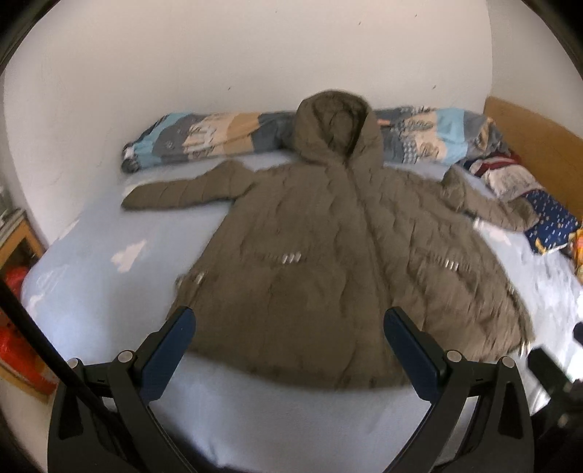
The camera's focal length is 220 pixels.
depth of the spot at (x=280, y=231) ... 37.5 cm
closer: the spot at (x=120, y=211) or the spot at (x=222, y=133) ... the spot at (x=120, y=211)
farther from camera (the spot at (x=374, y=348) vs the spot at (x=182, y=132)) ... the spot at (x=182, y=132)
